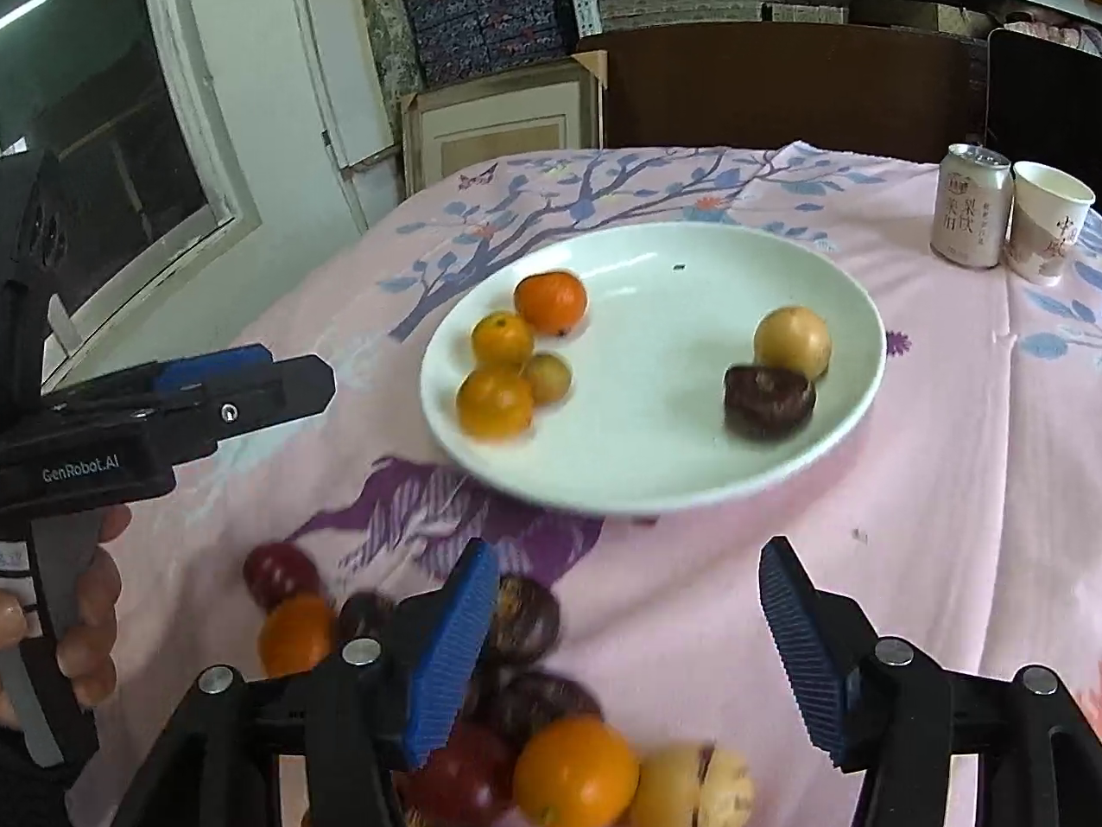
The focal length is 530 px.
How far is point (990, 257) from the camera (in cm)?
33.7
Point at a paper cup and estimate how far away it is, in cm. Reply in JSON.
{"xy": [1052, 204], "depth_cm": 27.3}
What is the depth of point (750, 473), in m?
0.229
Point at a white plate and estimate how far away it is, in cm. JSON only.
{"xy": [678, 293], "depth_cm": 35.4}
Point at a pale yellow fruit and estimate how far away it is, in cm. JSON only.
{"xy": [793, 336], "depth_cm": 25.5}
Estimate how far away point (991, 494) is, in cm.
20.7
